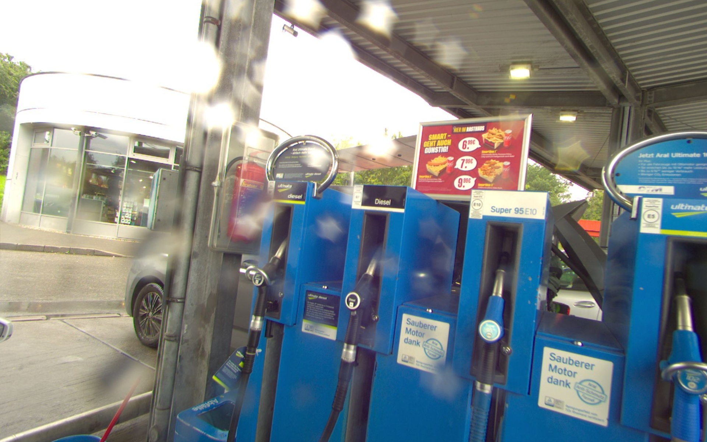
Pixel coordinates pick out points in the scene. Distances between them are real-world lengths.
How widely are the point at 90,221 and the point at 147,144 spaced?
3.52 meters

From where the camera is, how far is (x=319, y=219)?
53.4 inches

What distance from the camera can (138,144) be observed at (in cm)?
1462

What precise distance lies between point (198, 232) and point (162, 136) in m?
13.0

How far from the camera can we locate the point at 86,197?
44.3 feet

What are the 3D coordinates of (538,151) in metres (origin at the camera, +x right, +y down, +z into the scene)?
(0.67, -0.28, 1.32)

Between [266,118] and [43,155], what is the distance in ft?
56.6

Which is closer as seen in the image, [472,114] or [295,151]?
[472,114]

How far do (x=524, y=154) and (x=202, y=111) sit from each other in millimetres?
1657

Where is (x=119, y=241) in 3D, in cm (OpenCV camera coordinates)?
(-803, 34, 1237)

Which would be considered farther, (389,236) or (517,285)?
(517,285)

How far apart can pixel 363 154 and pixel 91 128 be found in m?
9.81

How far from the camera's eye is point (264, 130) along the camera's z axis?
6.35 ft

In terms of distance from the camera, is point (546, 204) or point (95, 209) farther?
point (95, 209)

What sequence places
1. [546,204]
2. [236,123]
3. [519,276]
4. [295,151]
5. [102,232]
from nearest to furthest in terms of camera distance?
[546,204], [295,151], [236,123], [519,276], [102,232]

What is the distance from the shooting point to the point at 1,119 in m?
32.0

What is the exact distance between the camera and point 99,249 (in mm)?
9731

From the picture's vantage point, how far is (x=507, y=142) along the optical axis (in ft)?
4.08

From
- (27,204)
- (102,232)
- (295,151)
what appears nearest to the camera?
(295,151)

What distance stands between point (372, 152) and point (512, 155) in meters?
12.8

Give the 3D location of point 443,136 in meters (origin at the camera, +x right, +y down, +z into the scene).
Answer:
(0.32, -0.33, 1.32)

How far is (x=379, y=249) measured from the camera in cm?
187

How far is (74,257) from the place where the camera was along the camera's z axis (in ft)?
29.2
